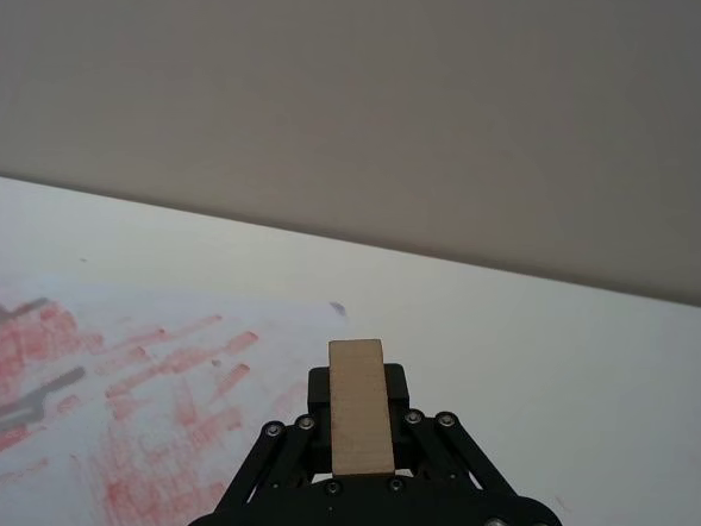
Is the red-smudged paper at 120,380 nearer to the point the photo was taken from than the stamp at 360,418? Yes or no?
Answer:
no
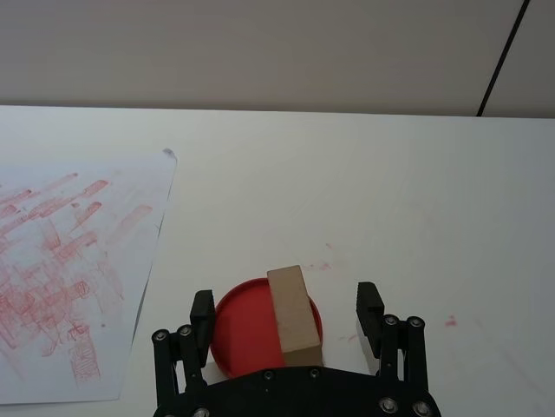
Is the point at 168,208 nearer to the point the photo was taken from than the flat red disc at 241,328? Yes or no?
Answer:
no
